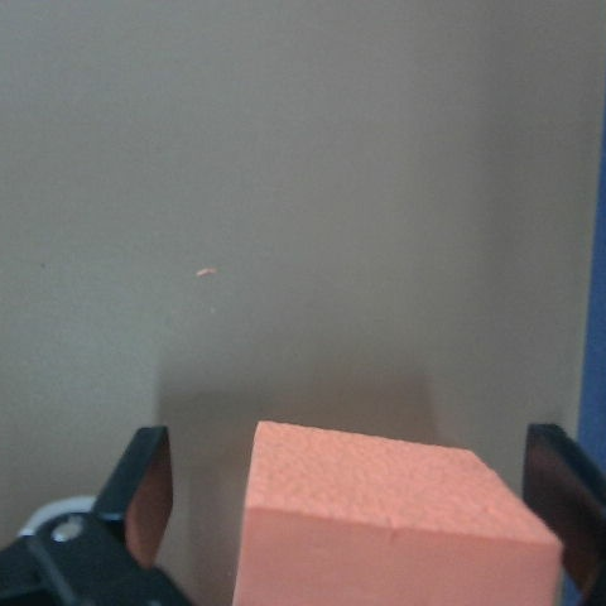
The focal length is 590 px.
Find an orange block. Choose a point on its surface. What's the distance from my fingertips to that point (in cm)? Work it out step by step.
Where the fingertips would meet: pixel (345, 444), depth: about 15.9 cm
Orange block: pixel (359, 520), depth: about 10.6 cm
Ahead = object depth - fingertip depth = 10.6 - 15.9 = -5.3 cm
Right of the fingertips: about -0.1 cm
Down from the fingertips: about 0.1 cm
Straight-line distance = sqrt(ahead^2 + right^2 + down^2) = sqrt((-5.3)^2 + (-0.1)^2 + 0.1^2) = 5.3 cm
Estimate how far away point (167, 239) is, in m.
0.165
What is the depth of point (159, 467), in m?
0.136
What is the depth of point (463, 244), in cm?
16.5
